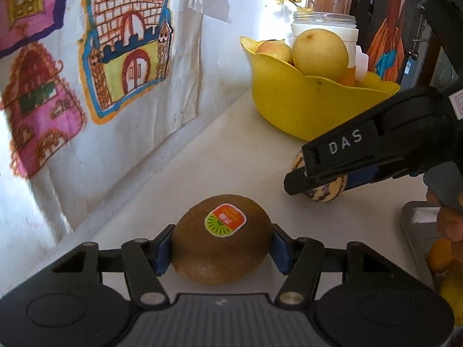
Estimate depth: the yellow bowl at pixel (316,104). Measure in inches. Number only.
8.6
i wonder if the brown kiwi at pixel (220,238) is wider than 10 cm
No.
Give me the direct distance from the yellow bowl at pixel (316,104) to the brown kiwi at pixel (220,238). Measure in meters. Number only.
0.175
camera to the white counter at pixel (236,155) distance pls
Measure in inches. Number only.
9.7
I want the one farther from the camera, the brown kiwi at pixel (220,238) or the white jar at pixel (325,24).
white jar
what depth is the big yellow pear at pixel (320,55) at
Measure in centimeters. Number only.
17.7
